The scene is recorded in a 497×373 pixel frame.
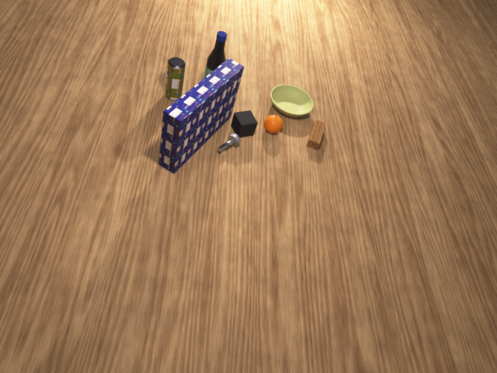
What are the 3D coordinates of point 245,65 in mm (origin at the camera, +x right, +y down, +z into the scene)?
(-10, -458, 1517)

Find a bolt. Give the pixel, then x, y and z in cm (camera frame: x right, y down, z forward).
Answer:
[231, 141], at (-5.1, -13.6, 121.8)

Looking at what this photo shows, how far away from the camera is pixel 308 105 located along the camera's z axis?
1.421m

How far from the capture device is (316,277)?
3.376 feet

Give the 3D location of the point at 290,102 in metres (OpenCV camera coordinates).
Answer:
(0.149, -0.303, 1.437)

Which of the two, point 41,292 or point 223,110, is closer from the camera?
point 41,292

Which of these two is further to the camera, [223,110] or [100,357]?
[223,110]

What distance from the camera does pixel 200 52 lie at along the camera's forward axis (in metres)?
1.501

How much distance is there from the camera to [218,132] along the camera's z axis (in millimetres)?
1266

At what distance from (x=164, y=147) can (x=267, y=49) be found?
30.43 inches

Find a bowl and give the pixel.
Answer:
(291,100)

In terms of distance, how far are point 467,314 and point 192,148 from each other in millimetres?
874

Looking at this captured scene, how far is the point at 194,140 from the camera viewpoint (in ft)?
3.692

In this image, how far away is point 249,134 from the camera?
1.282m

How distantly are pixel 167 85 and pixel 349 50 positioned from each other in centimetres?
90.8

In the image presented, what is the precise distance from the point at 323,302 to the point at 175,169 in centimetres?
52.9

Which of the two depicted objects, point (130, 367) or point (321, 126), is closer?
point (130, 367)

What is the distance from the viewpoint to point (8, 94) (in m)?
1.162

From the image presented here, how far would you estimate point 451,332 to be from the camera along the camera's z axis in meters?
1.024
